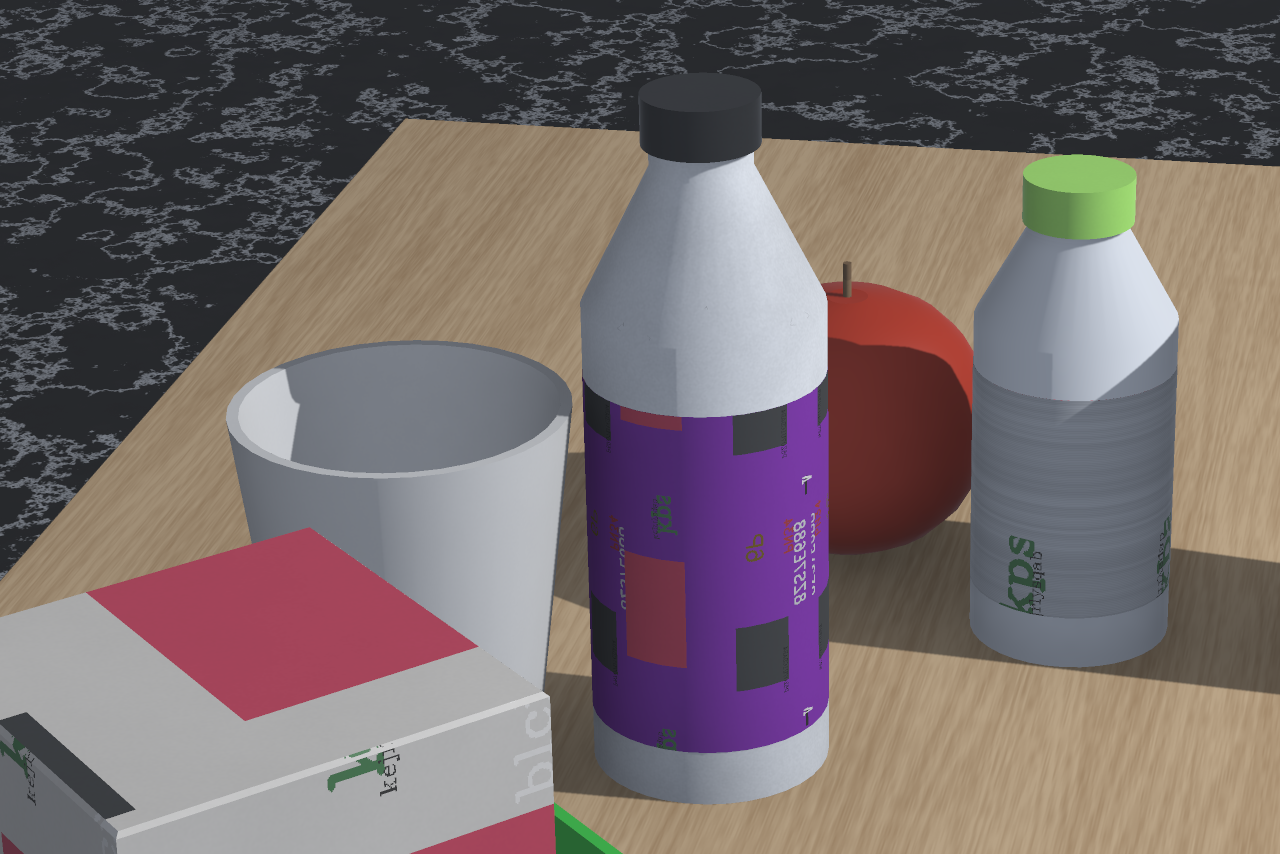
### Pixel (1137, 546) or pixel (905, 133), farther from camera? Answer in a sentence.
Pixel (905, 133) is more distant.

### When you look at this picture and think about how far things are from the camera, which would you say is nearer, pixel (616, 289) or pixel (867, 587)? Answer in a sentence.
Pretty sure it's pixel (616, 289).

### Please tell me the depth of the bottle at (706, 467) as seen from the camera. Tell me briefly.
Looks like 36.0 in.

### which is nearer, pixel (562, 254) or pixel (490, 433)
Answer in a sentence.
Pretty sure it's pixel (490, 433).

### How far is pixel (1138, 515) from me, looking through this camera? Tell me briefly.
About 39.5 in from the camera.

